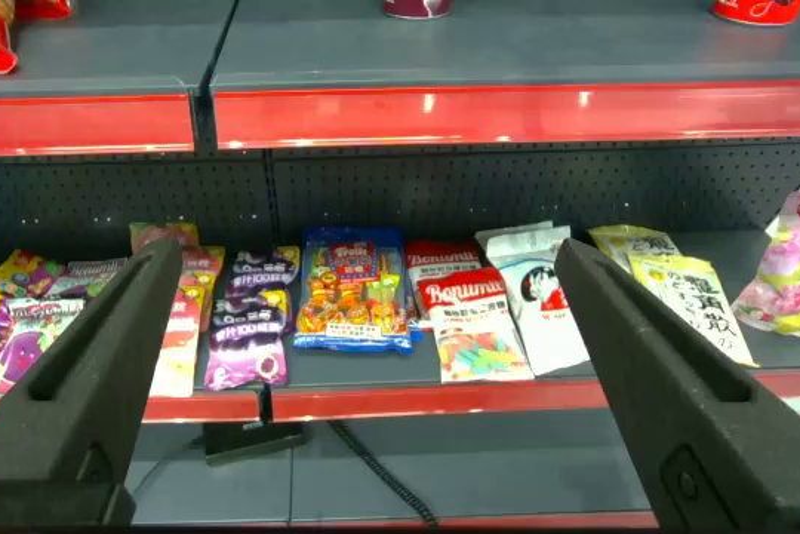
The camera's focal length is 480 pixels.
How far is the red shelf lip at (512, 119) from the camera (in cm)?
32.8
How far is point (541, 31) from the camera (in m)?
0.41
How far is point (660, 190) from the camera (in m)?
0.78
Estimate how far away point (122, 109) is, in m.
0.34
